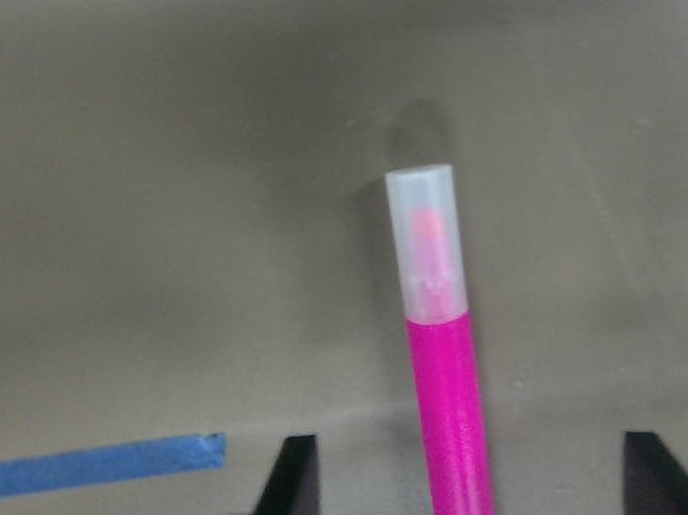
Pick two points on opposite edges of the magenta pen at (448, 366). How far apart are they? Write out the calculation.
Physical size ≈ 1.5 cm
Edges: (413, 371), (475, 364)
Size in the image = √((475 − 413)² + (371 − 364)²) = 62 px
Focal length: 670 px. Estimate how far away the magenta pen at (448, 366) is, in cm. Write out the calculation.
Distance = focal length × physical size / size in the image = 670 × 1.5 / 62 = 16.2 cm
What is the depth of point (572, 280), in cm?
16.9
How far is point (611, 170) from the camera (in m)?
0.164
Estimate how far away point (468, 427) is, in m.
0.164
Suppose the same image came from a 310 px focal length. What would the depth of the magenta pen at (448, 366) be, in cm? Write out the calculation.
Distance = focal length × physical size / size in the image = 310 × 1.5 / 62 = 7.5 cm
